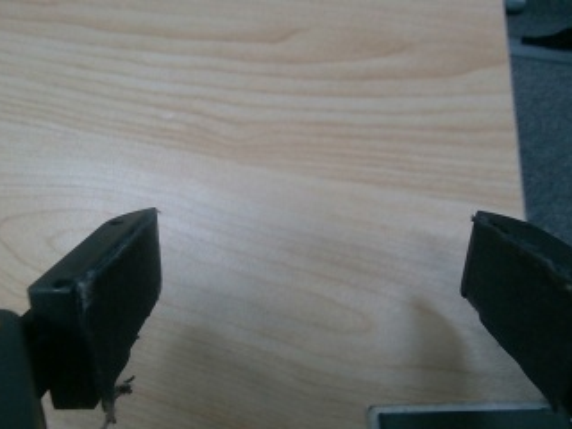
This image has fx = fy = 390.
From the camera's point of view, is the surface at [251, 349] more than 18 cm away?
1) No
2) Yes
1
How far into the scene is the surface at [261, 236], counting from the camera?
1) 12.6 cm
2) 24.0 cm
1
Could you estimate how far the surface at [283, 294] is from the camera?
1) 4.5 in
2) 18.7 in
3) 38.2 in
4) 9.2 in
1
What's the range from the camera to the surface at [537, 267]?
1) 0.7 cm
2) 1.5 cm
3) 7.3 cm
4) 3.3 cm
3
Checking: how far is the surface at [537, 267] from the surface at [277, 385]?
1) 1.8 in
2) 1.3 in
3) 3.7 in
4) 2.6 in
4
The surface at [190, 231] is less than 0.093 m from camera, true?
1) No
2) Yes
1
